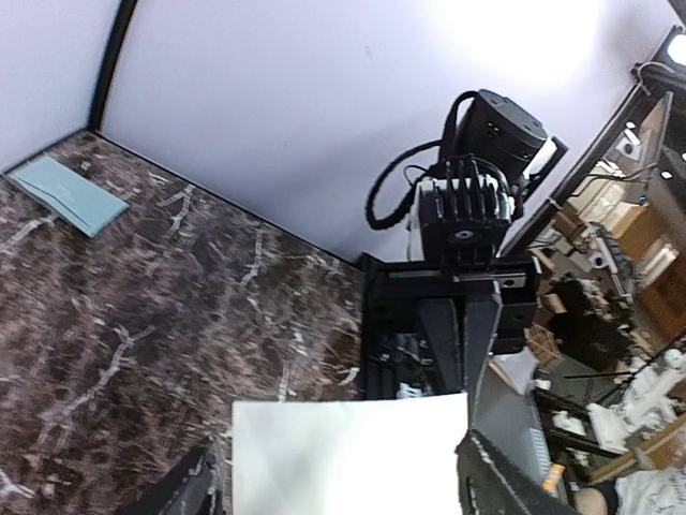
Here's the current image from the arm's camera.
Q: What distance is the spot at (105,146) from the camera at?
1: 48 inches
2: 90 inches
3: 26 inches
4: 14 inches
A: 3: 26 inches
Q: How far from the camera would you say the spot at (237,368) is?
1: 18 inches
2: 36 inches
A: 1: 18 inches
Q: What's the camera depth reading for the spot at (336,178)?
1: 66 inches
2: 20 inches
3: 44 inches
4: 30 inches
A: 4: 30 inches
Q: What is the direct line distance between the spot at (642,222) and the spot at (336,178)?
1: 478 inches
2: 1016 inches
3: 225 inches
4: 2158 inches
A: 3: 225 inches
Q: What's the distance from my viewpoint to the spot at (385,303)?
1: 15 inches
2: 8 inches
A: 2: 8 inches
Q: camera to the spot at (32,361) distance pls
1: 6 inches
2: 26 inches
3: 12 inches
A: 3: 12 inches
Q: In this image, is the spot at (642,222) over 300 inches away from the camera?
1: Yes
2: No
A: 2: No
